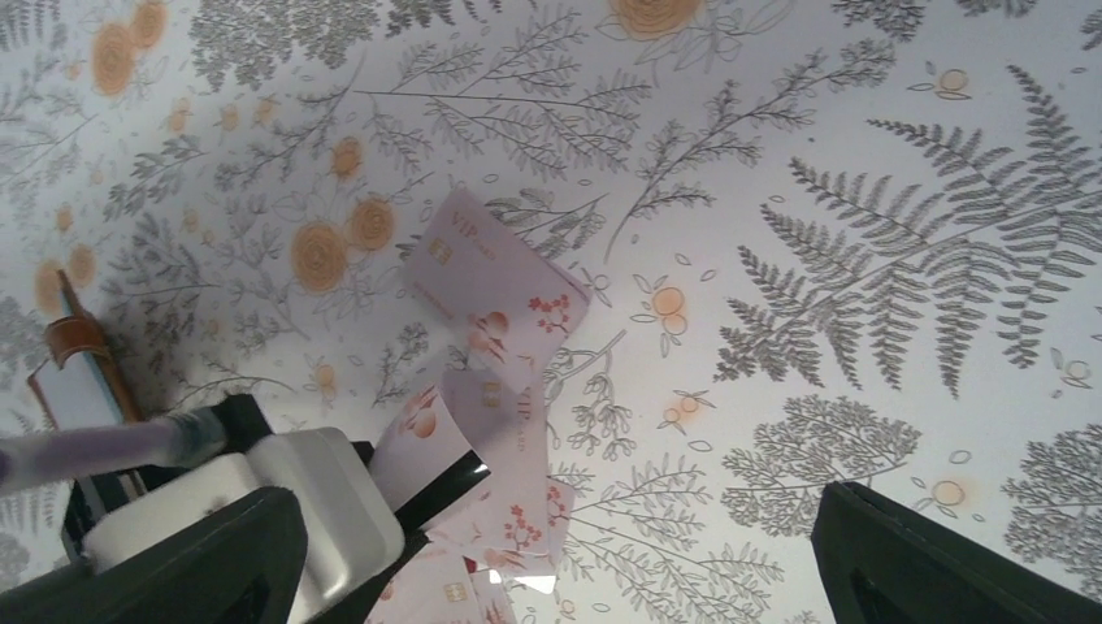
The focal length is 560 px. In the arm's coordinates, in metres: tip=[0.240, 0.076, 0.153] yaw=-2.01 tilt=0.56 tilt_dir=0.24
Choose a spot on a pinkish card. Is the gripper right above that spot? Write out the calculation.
Pinkish card: at (511, 302)
Going straight down, the gripper lands at: (701, 392)
Error right in the picture: about -0.085 m
Error up in the picture: about 0.038 m
Picture right, in the arm's axes = (cos(yaw), sin(yaw)) = (cos(-2.01), sin(-2.01)) = (-0.425, -0.905)
Picture up, in the arm's axes = (-sin(yaw), cos(yaw)) = (0.905, -0.425)
Move = error right * picture right + error up * picture up = -0.085 * (-0.425, -0.905) + 0.038 * (0.905, -0.425) = (0.071, 0.061) m
Goal = tip + move = (0.240, 0.076) + (0.071, 0.061) = (0.311, 0.137) m
Length of the move = sqrt(0.071^2 + 0.061^2) = 0.094 m
Lined up (within 0.02 m)? 0.094 >= 0.02, so no
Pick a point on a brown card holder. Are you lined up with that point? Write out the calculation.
Brown card holder: at (74, 332)
Going straight down, the gripper lands at: (701, 392)
Error right in the picture: about -0.325 m
Error up in the picture: about 0.026 m
Picture right, in the arm's axes = (cos(yaw), sin(yaw)) = (cos(-2.01), sin(-2.01)) = (-0.425, -0.905)
Picture up, in the arm's axes = (-sin(yaw), cos(yaw)) = (0.905, -0.425)
Move = error right * picture right + error up * picture up = -0.325 * (-0.425, -0.905) + 0.026 * (0.905, -0.425) = (0.162, 0.283) m
Goal = tip + move = (0.240, 0.076) + (0.162, 0.283) = (0.402, 0.359) m
Length of the move = sqrt(0.162^2 + 0.283^2) = 0.326 m
Lined up (within 0.02 m)? 0.326 >= 0.02, so no
